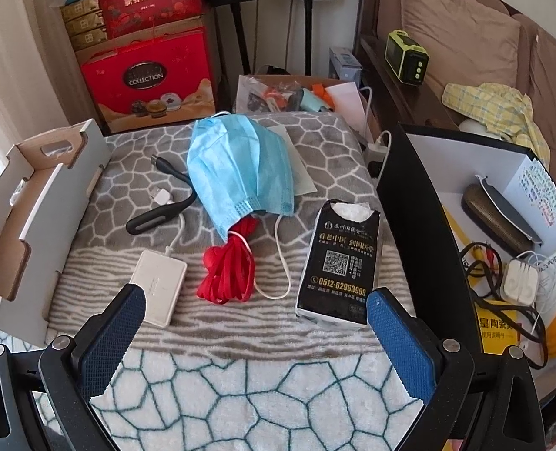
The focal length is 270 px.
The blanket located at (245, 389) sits fifteen centimetres from the camera.
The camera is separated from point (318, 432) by fourteen centimetres.
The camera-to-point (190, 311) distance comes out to nineteen centimetres.
